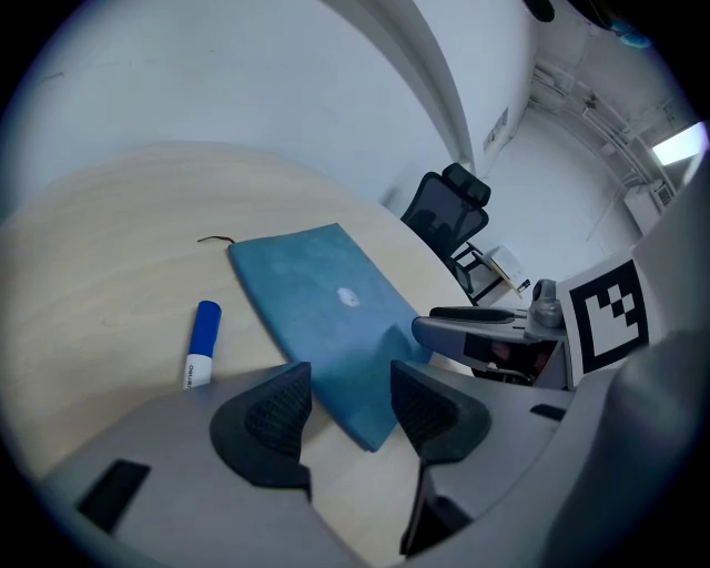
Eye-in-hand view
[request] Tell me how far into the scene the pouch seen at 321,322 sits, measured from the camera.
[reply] 5.5 in
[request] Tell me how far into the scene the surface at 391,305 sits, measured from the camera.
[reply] 7.6 in
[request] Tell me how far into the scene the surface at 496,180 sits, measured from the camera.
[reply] 70.4 in
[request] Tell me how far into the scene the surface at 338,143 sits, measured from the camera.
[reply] 25.5 in
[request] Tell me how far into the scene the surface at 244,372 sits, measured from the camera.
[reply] 3.7 in
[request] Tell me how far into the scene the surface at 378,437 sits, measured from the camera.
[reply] 3.7 in
